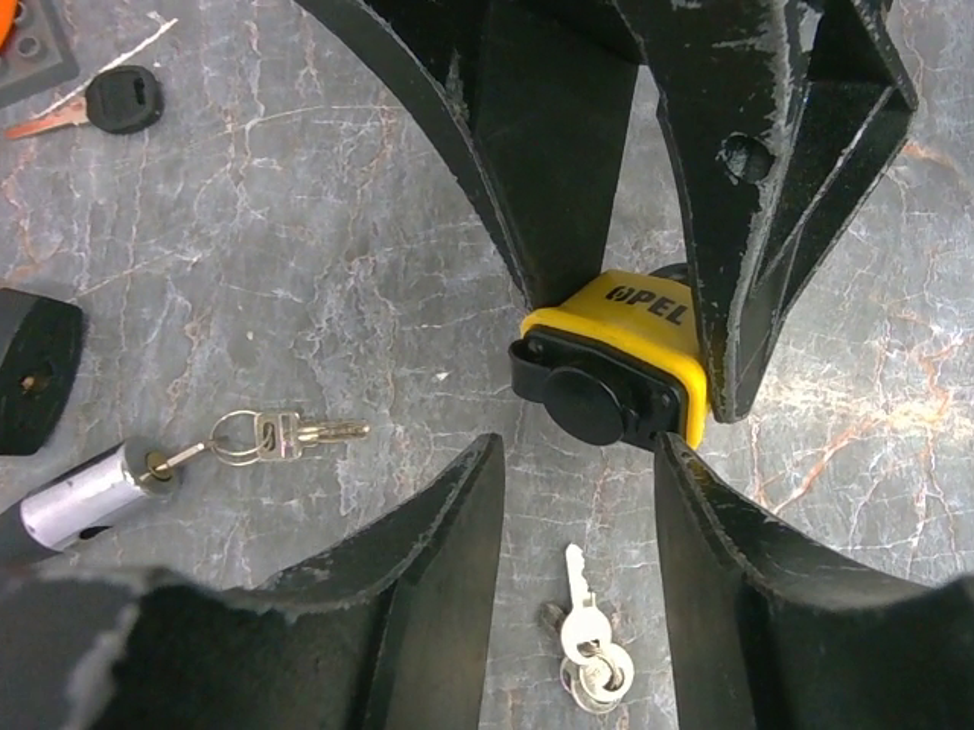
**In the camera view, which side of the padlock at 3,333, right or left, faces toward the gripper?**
right

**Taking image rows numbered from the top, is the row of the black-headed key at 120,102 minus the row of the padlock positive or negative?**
negative

